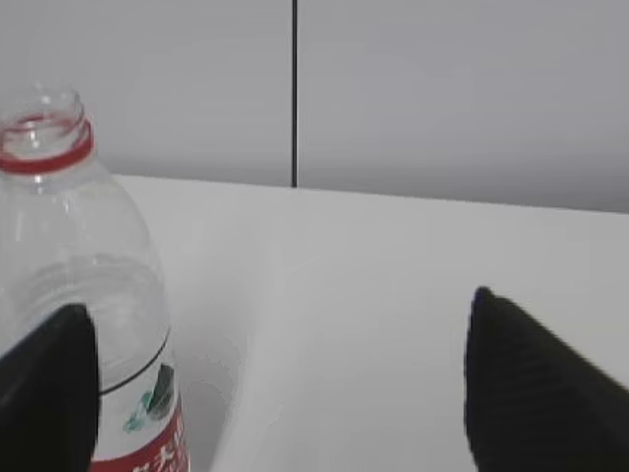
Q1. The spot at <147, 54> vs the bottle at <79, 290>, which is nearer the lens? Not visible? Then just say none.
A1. the bottle at <79, 290>

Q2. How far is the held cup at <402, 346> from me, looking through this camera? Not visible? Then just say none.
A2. none

